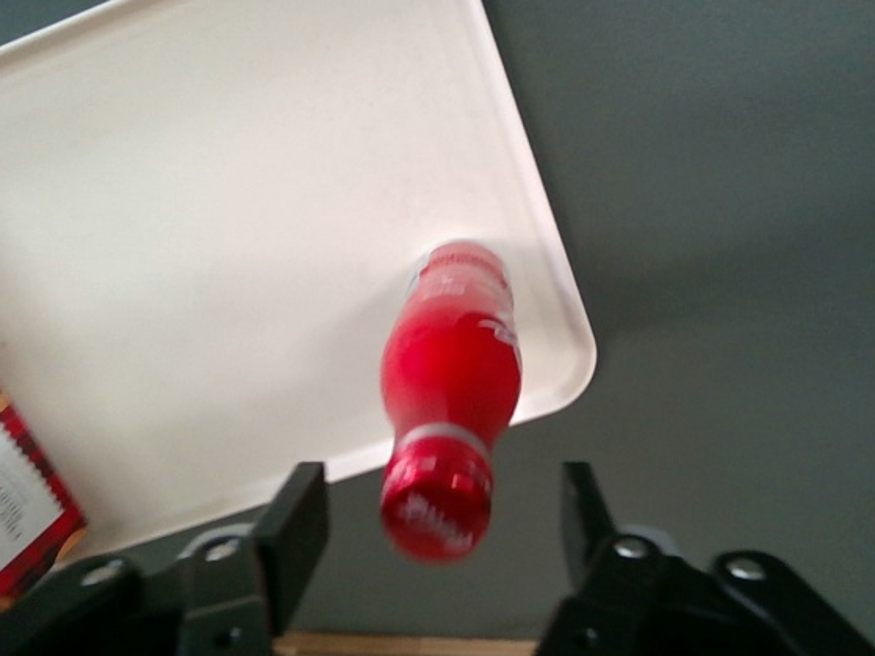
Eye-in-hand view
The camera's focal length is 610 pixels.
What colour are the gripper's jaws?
The gripper's jaws are black.
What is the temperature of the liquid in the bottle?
The temperature of the liquid cannot be determined from the photo.
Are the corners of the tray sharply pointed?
No, the tray's visible corner near the bottle is rounded rather than sharply pointed.
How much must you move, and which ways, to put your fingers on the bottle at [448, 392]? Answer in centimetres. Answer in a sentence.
Expressed in the hand's own frame, the displacement to the bottle at [448, 392] is 0.2 centimeters to the right, 1.6 centimeters up and 3.0 centimeters forward.
